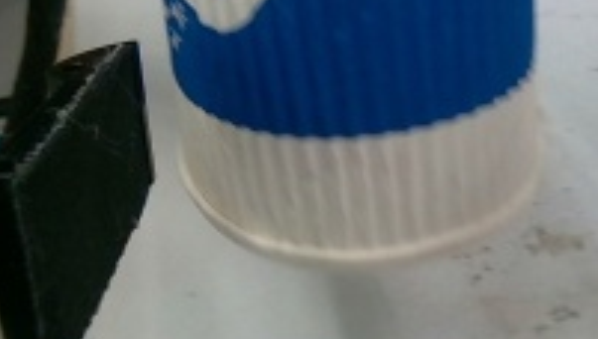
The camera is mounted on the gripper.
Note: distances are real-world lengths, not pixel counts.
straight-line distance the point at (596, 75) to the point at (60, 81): 27.7cm.
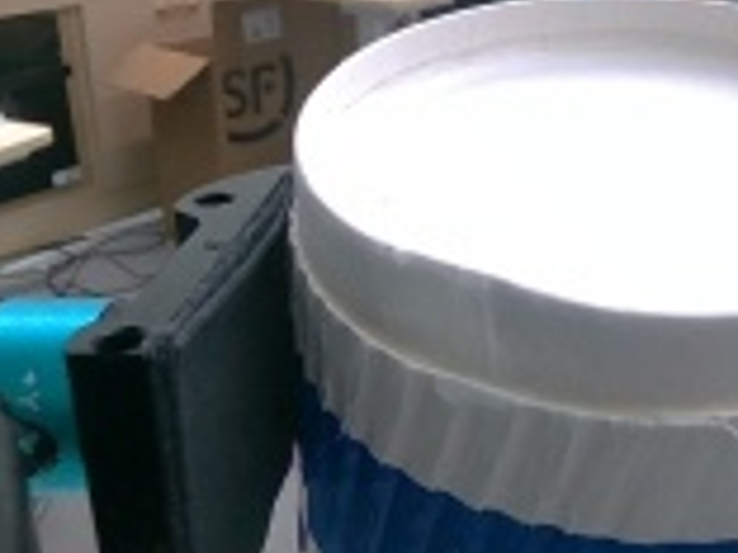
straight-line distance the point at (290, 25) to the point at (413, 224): 262.1cm.
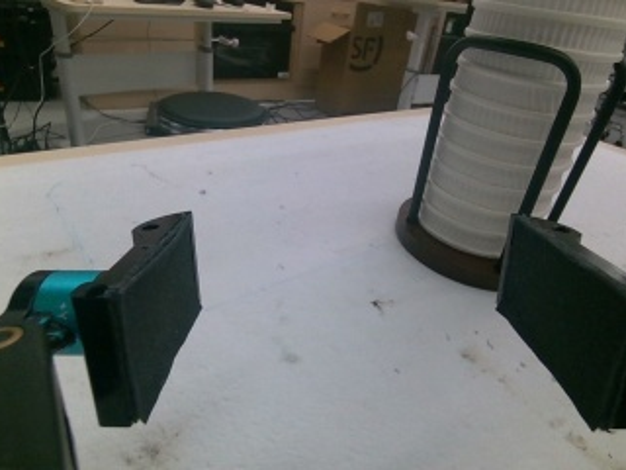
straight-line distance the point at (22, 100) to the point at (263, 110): 175.1cm.
